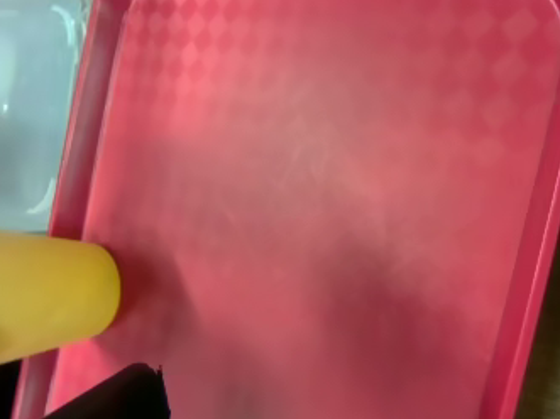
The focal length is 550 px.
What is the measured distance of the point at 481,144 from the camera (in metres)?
0.216

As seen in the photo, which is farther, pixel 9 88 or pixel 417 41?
pixel 9 88

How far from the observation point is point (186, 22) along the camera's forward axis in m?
0.329

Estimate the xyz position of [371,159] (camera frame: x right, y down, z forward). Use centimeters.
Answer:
(4.2, -2.3, 24.8)

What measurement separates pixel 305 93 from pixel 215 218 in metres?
0.085

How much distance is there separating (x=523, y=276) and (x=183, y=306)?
190 millimetres

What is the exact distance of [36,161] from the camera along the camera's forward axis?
1.268 ft

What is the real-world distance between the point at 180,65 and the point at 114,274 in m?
0.130

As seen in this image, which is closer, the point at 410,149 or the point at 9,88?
the point at 410,149

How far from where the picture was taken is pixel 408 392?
0.759ft

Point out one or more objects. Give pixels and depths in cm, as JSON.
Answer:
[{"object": "small yellow cup", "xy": [19, 294], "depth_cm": 29.1}]

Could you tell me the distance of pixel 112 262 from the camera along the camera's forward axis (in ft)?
1.145

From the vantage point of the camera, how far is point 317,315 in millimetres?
263

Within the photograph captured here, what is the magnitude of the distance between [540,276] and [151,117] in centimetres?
24.5

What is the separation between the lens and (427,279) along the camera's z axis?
0.750 feet

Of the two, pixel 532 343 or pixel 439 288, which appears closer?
pixel 532 343

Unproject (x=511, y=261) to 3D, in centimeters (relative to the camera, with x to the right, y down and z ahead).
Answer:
(9.2, 2.1, 20.7)

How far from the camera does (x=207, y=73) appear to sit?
1.037ft
